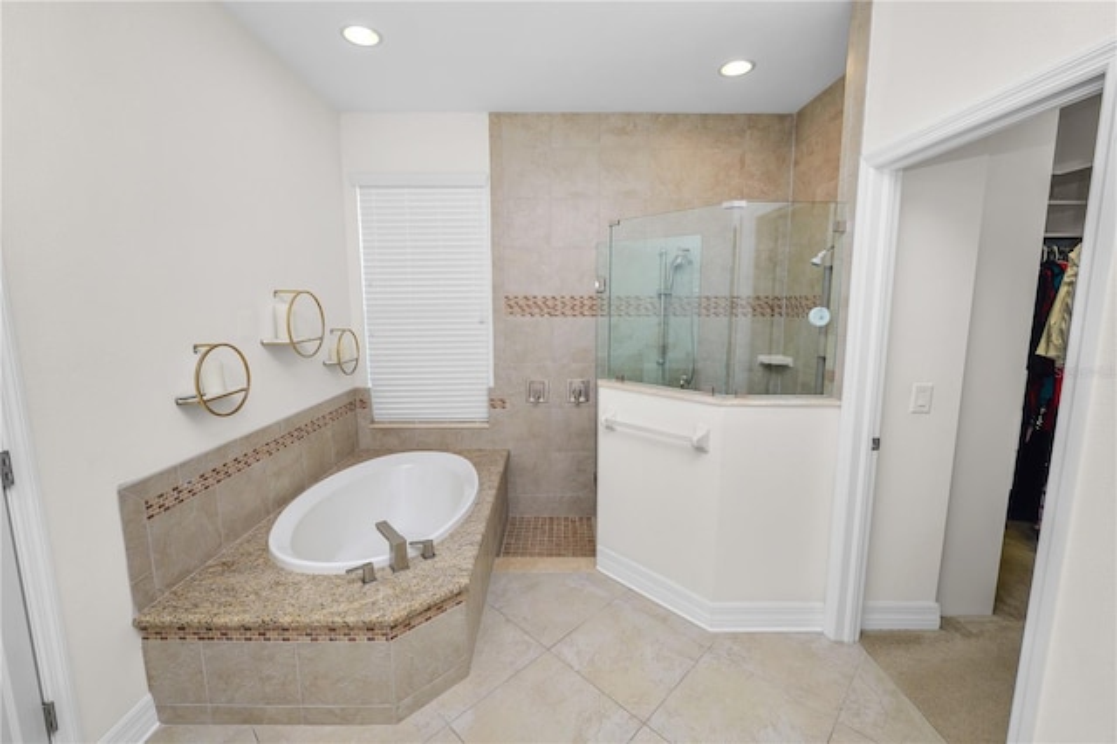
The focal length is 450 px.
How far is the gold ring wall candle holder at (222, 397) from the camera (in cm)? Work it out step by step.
Edges: (174, 399), (248, 399)
True span ≈ 28.5 cm
Apparent span = 248 - 174 = 74 px
Distance from the camera = focal length * true span / apparent span = 450 * 28.5 / 74 = 173.3 cm
